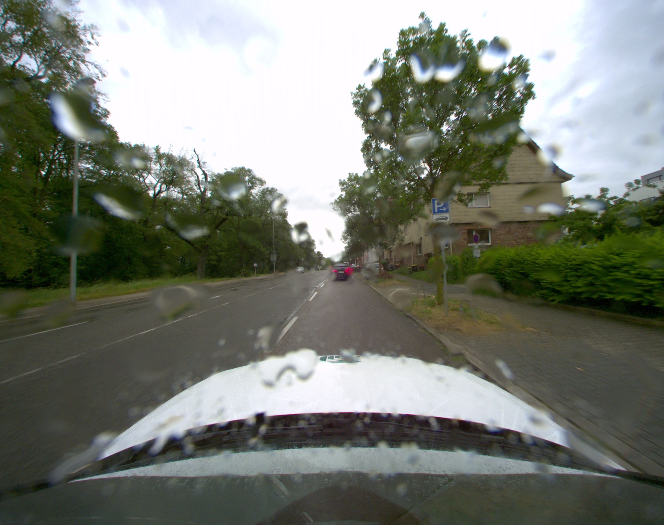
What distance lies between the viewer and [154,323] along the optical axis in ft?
22.0

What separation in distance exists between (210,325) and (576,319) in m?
8.32

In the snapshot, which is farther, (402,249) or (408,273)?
(402,249)

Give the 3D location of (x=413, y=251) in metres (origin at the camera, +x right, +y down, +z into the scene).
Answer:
(8.56, -1.06, 27.65)

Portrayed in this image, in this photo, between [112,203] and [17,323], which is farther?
[112,203]

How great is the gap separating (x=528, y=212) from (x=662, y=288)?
1567cm

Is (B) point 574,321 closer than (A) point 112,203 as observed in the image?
Yes

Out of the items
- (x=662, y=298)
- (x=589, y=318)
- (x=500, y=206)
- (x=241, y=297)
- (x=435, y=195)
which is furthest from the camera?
(x=500, y=206)

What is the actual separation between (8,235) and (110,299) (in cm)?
459

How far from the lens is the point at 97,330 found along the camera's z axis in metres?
6.25

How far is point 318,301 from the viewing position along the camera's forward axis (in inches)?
393

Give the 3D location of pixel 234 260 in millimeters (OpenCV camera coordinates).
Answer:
(-19684, -170, 47708)

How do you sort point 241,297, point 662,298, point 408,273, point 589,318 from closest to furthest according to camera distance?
point 662,298 < point 589,318 < point 241,297 < point 408,273

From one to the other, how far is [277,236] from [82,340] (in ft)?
167

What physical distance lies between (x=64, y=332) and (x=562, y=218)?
25.8 meters

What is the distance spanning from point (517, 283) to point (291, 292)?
974 cm

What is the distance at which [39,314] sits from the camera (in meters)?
9.18

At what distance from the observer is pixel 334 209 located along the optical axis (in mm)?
17612

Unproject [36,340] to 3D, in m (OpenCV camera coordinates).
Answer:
(-6.78, 1.76, 5.61)

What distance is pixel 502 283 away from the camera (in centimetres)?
954

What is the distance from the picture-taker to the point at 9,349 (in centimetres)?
504

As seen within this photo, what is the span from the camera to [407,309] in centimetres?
782

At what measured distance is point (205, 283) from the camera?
2395 centimetres
